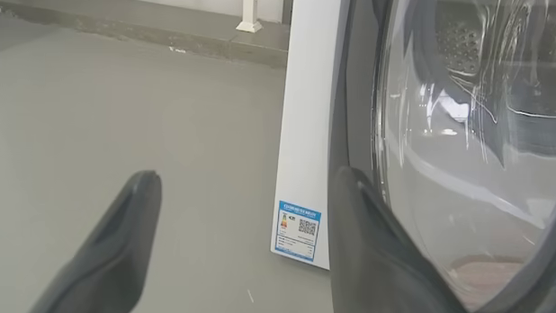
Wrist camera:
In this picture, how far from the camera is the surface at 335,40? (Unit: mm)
About 520 millimeters.

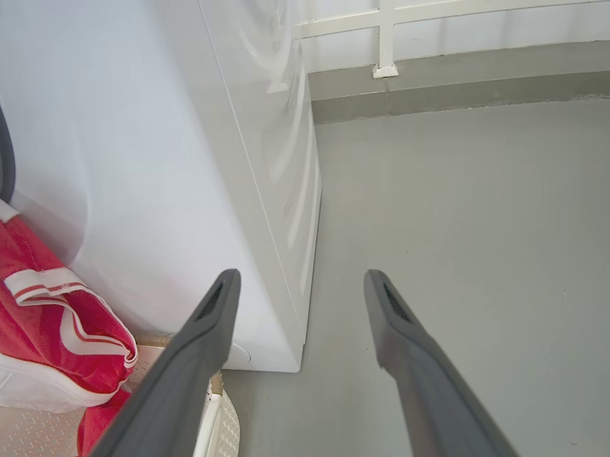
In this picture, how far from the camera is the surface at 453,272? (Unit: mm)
About 513 millimeters.

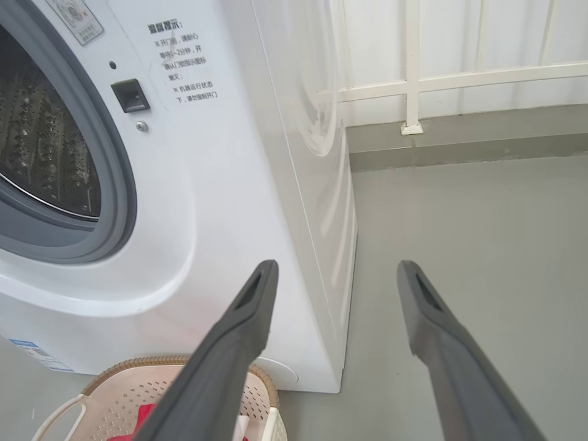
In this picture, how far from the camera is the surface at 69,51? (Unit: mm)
About 231 millimeters.

